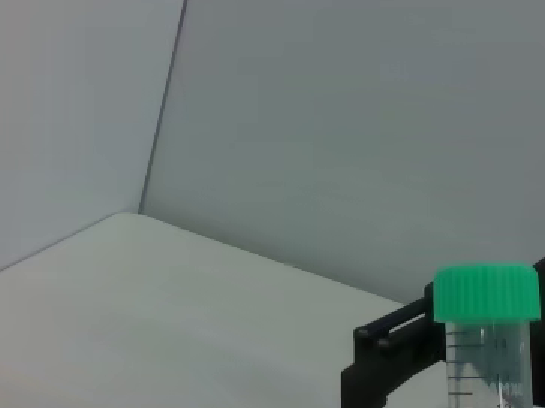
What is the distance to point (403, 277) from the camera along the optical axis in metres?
0.845

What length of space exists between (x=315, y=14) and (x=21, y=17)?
30.6cm

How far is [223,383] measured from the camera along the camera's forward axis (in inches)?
23.93

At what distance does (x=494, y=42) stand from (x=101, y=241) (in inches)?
14.75

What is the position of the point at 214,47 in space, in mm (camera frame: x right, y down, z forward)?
(-53, -144, 844)

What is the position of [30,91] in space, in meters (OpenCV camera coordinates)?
(-0.163, -0.076, 0.624)

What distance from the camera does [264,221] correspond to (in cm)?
87.0

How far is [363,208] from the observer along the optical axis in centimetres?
84.0

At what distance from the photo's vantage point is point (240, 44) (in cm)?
83.6

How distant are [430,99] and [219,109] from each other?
19.6cm

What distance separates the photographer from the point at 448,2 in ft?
2.550

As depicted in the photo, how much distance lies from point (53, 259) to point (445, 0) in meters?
0.389

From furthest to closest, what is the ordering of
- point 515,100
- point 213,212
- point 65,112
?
point 213,212 → point 515,100 → point 65,112

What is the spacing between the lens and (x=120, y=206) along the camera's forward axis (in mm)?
860

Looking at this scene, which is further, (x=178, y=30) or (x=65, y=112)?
(x=178, y=30)

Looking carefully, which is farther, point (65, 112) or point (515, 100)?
point (515, 100)

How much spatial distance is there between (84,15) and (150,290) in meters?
0.216

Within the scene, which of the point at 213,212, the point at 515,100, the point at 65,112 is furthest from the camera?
the point at 213,212

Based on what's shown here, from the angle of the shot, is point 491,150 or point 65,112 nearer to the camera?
point 65,112

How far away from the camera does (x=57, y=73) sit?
652 millimetres

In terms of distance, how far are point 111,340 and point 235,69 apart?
31.8 centimetres

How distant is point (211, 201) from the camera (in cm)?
88.0

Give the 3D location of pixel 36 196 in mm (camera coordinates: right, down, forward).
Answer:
(-177, -5, 687)
